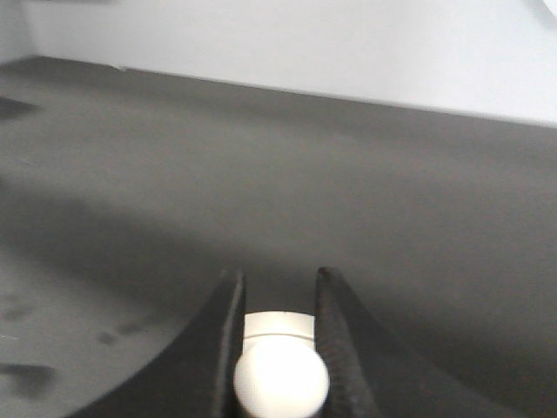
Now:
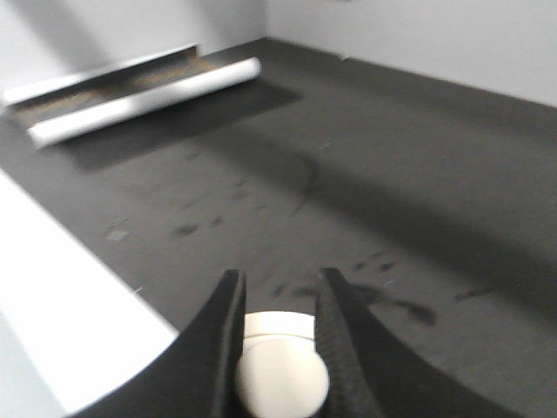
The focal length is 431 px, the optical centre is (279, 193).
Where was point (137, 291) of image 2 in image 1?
out of view
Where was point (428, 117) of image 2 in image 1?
[195, 119]
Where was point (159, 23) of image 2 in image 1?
out of view
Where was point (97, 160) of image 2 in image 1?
out of view
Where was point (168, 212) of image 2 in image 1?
out of view
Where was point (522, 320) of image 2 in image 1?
hidden
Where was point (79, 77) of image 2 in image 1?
out of view
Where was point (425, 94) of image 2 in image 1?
[202, 98]
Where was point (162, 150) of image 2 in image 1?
out of view
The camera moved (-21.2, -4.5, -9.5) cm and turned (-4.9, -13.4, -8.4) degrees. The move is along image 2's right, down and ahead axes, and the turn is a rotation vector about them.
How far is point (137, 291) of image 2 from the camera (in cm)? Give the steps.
Match in image 1: out of view, so can't triangulate
Depth: about 40.3 cm
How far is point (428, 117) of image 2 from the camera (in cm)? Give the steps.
Match in image 1: (195, 119)
Lens distortion: small
Without the rotation = (195, 119) rotated by (4.9, 13.4, 8.4) degrees = (310, 78)
Shift in x = 310 - 428 = -118 px
Pixels from centre = 310 - 279 = 31 px
Depth = (focal length * move right - pixels from centre * move ahead) / shift = (431 * (-21.2) - 31 * (-9.5)) / (-118) = (-9137.2 - (-294.5)) / (-118) = -8842.7 / (-118) = 74.9 cm
